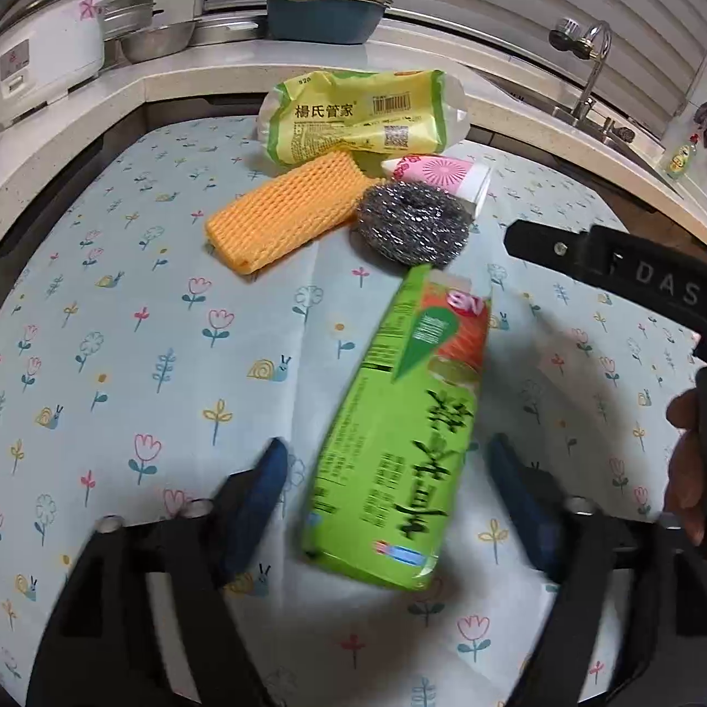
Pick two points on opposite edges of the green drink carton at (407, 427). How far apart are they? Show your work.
Physical span ≈ 5.5 cm
Opposite edges: (338, 407), (469, 445)
Apparent span = √((469 − 338)² + (445 − 407)²) = 136 px
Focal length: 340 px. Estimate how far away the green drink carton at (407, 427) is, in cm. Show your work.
Distance from the camera = focal length × physical span / apparent span = 340 × 5.5 / 136 = 13.8 cm
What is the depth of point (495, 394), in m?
0.175
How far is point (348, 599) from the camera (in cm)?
10.7
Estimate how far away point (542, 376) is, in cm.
18.9
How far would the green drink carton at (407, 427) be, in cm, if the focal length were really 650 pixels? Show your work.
Distance from the camera = focal length × physical span / apparent span = 650 × 5.5 / 136 = 26.3 cm
